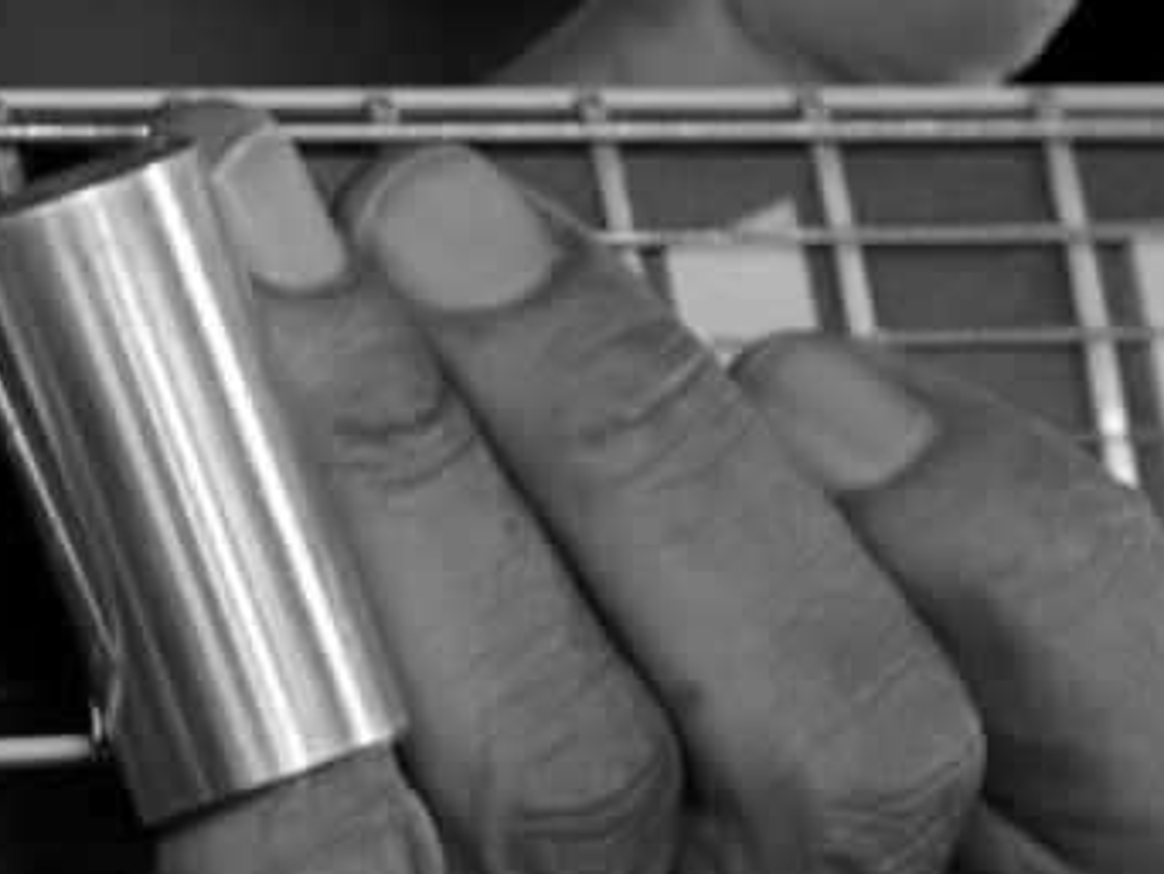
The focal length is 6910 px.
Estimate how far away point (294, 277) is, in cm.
53.9
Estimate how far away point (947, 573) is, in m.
0.568
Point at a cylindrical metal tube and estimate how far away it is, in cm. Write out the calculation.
Location: (168, 484)
Opposite edges: (59, 178), (277, 777)
Size in the image = sqrt((277 - 59)^2 + (777 - 178)^2) = 637 px
True size ≈ 4.8 cm
Depth = focal length * true size / size in the image = 6910 * 4.8 / 637 = 52.1 cm
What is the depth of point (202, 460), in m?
0.524
